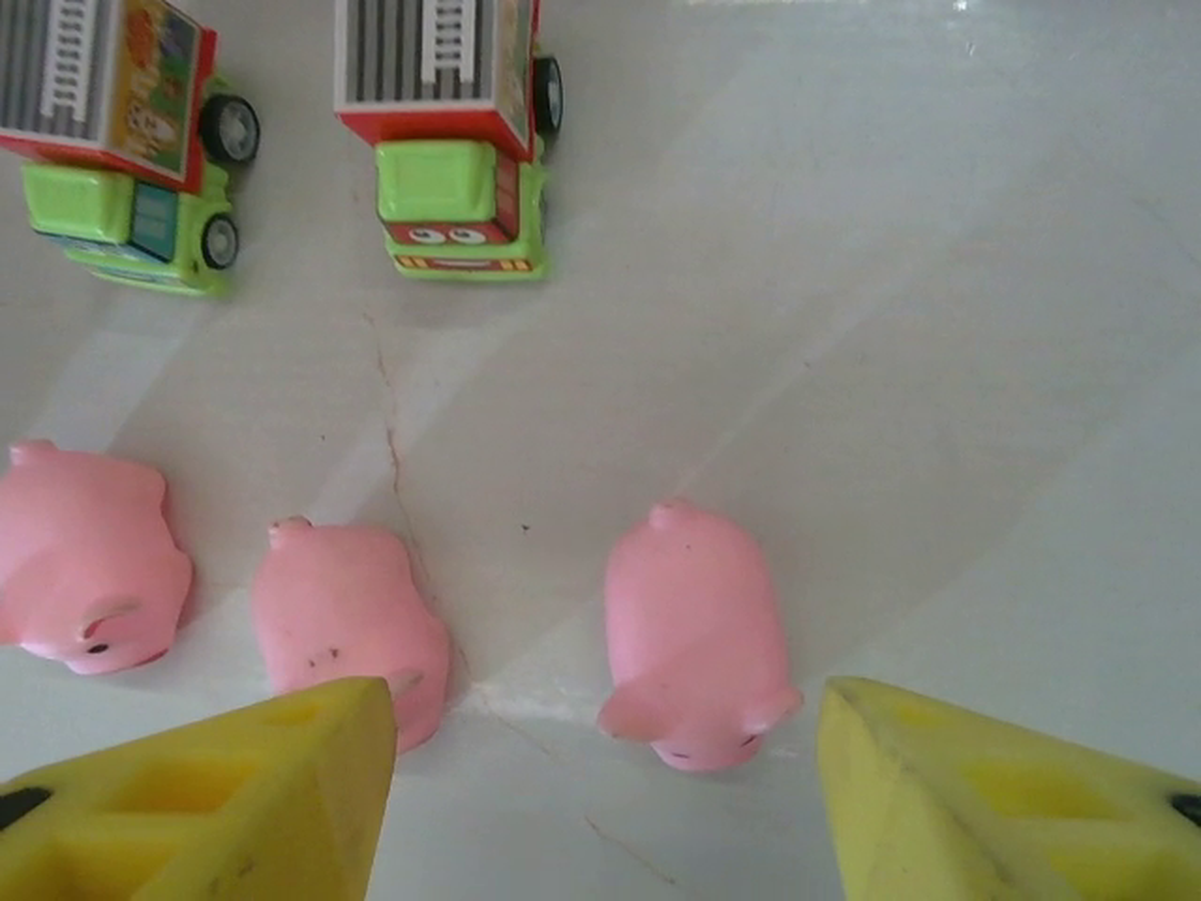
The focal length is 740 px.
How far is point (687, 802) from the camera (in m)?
0.146
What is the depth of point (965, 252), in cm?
13.2
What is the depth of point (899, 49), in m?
0.132
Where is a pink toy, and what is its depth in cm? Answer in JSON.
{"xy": [94, 567], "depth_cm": 13.8}
